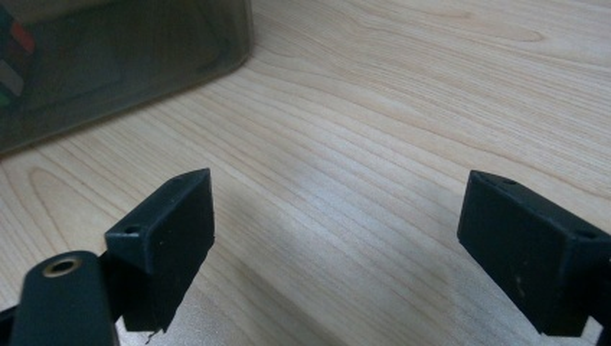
From this vantage point, how far off is point (502, 193)?
[A] 0.078 m
[B] 0.169 m
[C] 0.036 m
A
What's the distance between point (340, 23) and point (288, 56)?
[A] 0.163 m
[B] 0.085 m
[C] 0.023 m
[D] 0.045 m
D
By what amount is point (340, 23) deeper than point (474, 180)?
[A] 0.165 m
[B] 0.108 m
B
depth of point (450, 237)
[A] 0.114 m
[B] 0.068 m
A
Can you tell how far point (603, 95) is from the camera?
[A] 0.150 m
[B] 0.327 m
A
Which is the more faraway one, point (288, 56) or point (373, 319)?
[A] point (373, 319)
[B] point (288, 56)
B
